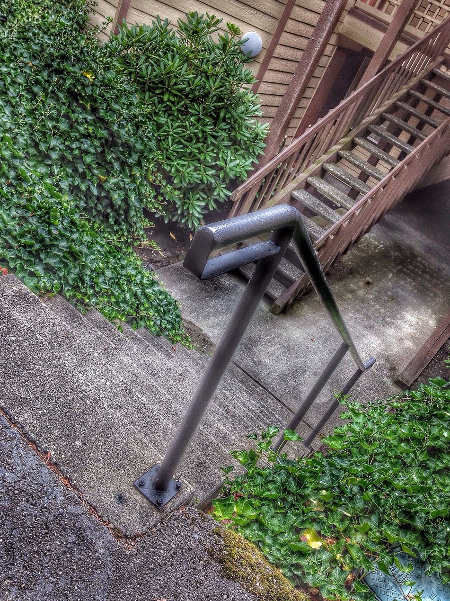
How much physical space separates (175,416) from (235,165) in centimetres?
392

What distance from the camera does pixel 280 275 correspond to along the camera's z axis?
5543 mm

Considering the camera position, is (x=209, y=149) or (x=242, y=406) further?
(x=209, y=149)

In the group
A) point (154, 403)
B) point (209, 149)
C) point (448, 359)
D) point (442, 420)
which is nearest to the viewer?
point (154, 403)

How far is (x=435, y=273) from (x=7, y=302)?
6518 millimetres

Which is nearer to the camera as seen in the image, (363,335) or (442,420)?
(442,420)

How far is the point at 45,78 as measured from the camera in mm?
3846

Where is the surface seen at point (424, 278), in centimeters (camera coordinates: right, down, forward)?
(284, -31, 683)

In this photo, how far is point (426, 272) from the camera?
22.9 feet

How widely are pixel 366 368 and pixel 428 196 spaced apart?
7582mm

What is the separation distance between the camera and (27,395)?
1.60 m

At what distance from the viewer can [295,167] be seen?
229 inches

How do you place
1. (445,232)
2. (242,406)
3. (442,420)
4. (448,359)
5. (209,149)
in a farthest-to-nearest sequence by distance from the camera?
(445,232) → (209,149) → (448,359) → (242,406) → (442,420)

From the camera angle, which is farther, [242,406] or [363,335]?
[363,335]

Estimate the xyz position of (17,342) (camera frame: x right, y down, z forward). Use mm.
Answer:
(-762, 155, 1761)

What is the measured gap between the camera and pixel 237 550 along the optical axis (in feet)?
4.77

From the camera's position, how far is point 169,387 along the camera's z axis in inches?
99.2

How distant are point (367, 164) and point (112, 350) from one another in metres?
5.19

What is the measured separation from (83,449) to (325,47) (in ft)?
18.7

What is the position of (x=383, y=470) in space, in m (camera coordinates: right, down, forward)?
(0.69, 0.74, 2.09)

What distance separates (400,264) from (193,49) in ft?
13.4

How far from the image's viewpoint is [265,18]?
552 cm

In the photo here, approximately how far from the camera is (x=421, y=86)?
7.24 meters
